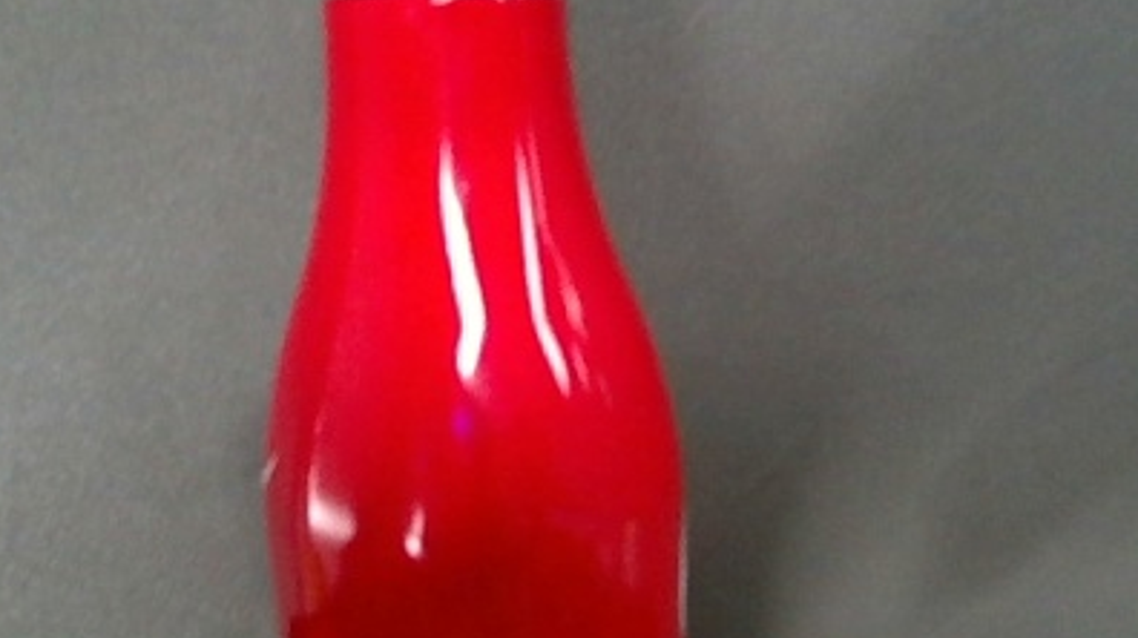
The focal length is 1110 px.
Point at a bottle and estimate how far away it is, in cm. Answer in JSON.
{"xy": [481, 455], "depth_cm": 10.7}
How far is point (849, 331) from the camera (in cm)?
16.0
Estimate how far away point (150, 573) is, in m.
0.163
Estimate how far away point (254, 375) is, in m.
0.157
